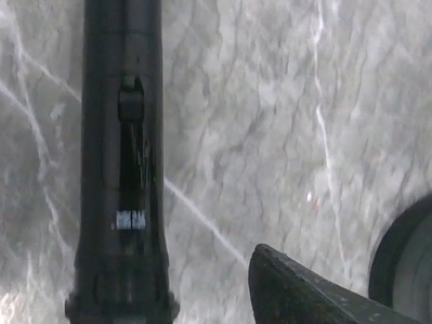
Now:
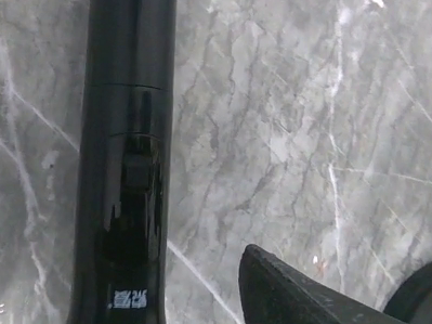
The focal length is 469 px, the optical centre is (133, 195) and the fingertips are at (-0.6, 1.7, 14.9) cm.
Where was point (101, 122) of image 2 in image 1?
[98, 65]
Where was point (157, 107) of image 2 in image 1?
[147, 50]
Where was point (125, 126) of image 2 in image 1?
[119, 67]
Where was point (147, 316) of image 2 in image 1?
[147, 235]
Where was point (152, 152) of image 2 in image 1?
[143, 89]
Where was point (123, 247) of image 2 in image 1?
[121, 174]
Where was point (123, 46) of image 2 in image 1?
out of view
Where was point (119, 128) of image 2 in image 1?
[114, 70]
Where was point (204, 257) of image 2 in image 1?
[202, 196]
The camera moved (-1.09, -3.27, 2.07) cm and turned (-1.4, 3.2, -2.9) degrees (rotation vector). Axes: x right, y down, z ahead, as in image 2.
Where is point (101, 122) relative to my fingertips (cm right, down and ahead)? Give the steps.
In image 1: (98, 65)
Lens distortion: small
Corrected for the turn = (98, 65) rotated by (1.4, -3.2, 2.9) degrees = (78, 50)
Parallax in y = 50 - 122 = -72 px
Pixels from centre = 50 - 195 = -145 px
Depth = (focal length * move down - pixels from centre * move ahead) / parallax = (469 * (-3.27) - (-145) * 2.07) / (-72) = (-1533.63 - (-300.15)) / (-72) = -1233.48 / (-72) = 17.1 cm
Right of the camera = (x - centre x) * depth / focal length = (101 - 133) * 17.1 / 469 = -1.2 cm
Down from the camera = (y - centre y) * depth / focal length = (122 - 195) * 17.1 / 469 = -2.7 cm
Offset = (right, down, depth) - fingertips = (-1.2, -2.7, 17.1) - (-0.6, 1.7, 14.9) = (-0.6, -4.4, 2.2) cm
Between the fingers? no
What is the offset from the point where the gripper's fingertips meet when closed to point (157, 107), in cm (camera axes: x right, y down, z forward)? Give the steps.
In image 1: (147, 50)
Lens distortion: small
Corrected for the turn = (147, 50) rotated by (1.4, -3.2, 2.9) degrees = (128, 38)
Parallax in y = 38 - 107 = -69 px
Pixels from centre = 38 - 195 = -157 px
Depth = (focal length * move down - pixels from centre * move ahead) / parallax = (469 * (-3.27) - (-157) * 2.07) / (-69) = (-1533.63 - (-324.99)) / (-69) = -1208.64 / (-69) = 17.5 cm
Right of the camera = (x - centre x) * depth / focal length = (157 - 133) * 17.5 / 469 = 0.9 cm
Down from the camera = (y - centre y) * depth / focal length = (107 - 195) * 17.5 / 469 = -3.3 cm
Offset = (right, down, depth) - fingertips = (0.9, -3.3, 17.5) - (-0.6, 1.7, 14.9) = (1.5, -5.0, 2.6) cm
Between the fingers? no
